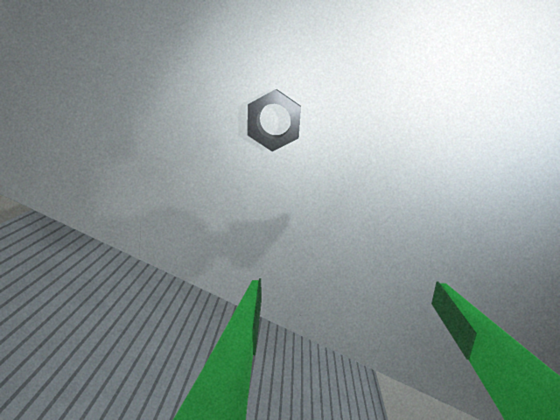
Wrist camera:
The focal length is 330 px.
the nut at 257,127 from fingertips, gripper axes: left by 4.7 cm, up by 5.0 cm, forward by 13.0 cm
offset to point 164,76, gripper frame: left by 11.9 cm, up by 8.4 cm, forward by 15.5 cm
point 383,165 depth along approach from the fingertips: 14.5 cm
hand-cam up/down offset from the tool axis to point 321,143: up by 3.5 cm
up/down move to align with point 383,165 (tool frame): up by 1.8 cm
fingertip-to-point 383,165 lateral offset: right by 5.3 cm
point 321,143 forward separation from the gripper tips along the approach axis: 14.8 cm
